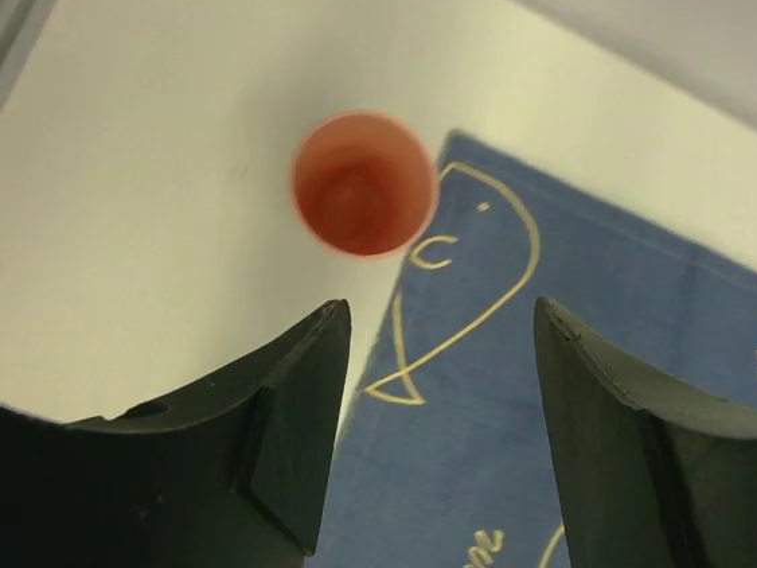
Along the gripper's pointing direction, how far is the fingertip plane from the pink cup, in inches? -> 9.1 in
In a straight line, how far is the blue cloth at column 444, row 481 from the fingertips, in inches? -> 13.1 in
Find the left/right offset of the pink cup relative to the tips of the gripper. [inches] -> Left by 2.5 in
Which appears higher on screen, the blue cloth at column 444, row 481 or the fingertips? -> The fingertips
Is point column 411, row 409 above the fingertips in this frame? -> No
